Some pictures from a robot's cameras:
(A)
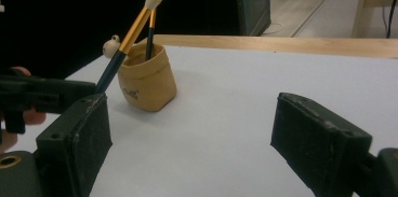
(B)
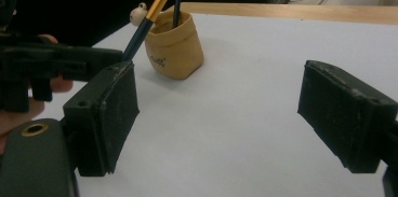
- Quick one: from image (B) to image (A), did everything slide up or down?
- down
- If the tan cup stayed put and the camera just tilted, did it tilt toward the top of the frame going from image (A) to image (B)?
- no
